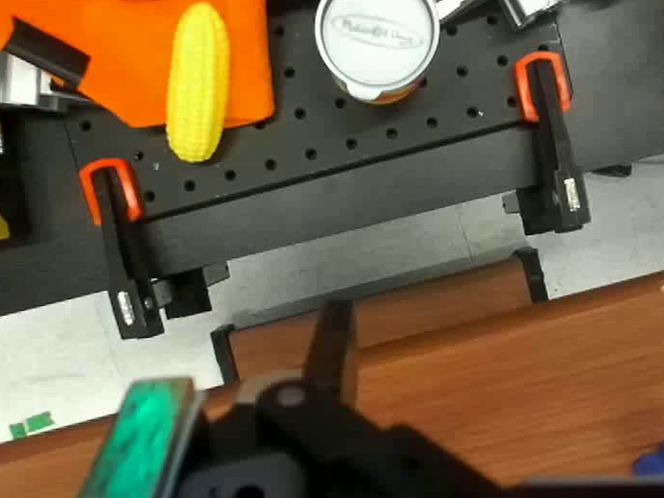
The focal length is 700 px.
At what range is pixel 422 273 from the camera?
3.730 ft

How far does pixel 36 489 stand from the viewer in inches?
17.00

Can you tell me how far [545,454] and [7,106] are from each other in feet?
1.23

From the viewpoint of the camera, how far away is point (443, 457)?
0.09 m

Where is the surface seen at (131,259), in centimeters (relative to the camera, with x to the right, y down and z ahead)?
(-11.9, 0.6, 44.6)

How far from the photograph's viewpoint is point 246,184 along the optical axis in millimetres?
447

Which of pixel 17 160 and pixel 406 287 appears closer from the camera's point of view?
pixel 17 160

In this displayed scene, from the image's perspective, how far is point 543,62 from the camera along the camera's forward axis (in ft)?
1.34

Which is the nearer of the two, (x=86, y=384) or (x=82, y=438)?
(x=82, y=438)

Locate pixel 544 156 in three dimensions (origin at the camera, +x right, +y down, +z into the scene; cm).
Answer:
(12.7, -5.5, 40.7)

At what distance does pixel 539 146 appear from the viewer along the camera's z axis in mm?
413

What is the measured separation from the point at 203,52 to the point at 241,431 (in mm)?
328

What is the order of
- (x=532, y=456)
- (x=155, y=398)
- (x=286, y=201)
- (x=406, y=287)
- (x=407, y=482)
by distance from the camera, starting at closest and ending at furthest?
(x=407, y=482) < (x=155, y=398) < (x=532, y=456) < (x=286, y=201) < (x=406, y=287)

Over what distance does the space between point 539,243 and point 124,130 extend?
32.14 inches

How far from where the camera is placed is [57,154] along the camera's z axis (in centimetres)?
47.2

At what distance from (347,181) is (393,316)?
2.117 feet

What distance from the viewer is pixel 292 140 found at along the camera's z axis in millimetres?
443

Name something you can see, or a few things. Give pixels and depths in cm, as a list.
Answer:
- can [377, 33]: 38.2 cm
- black bench [348, 209]: 44.8 cm
